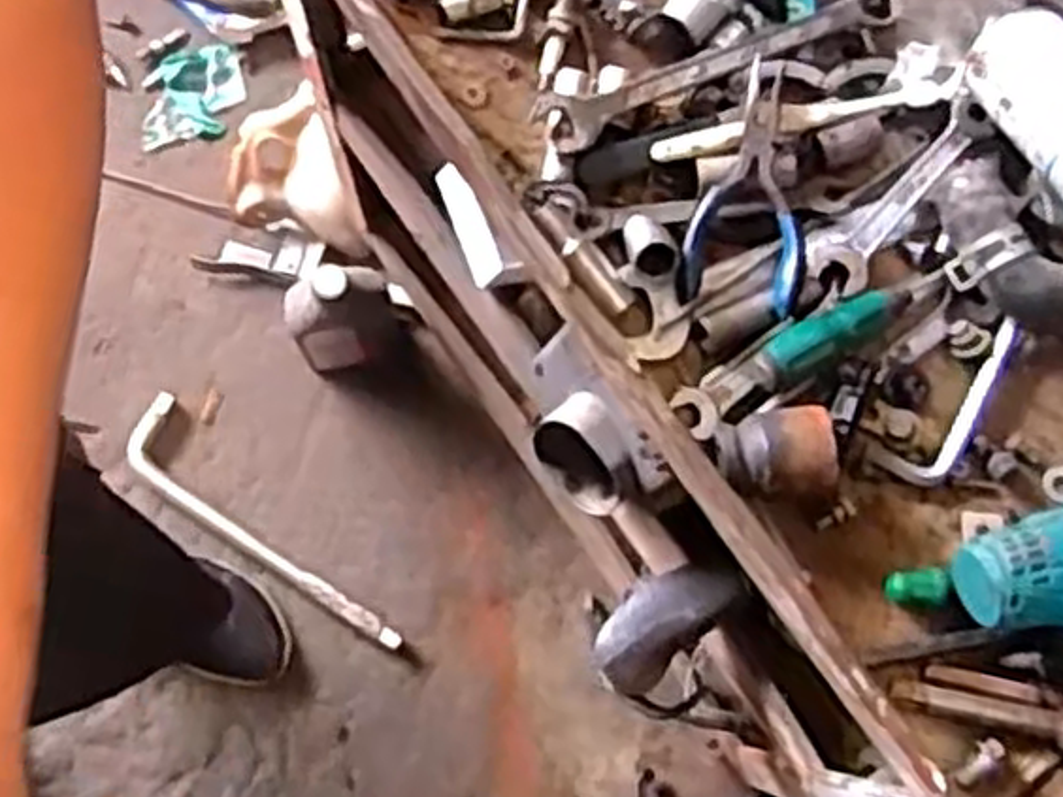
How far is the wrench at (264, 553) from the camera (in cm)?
138.6
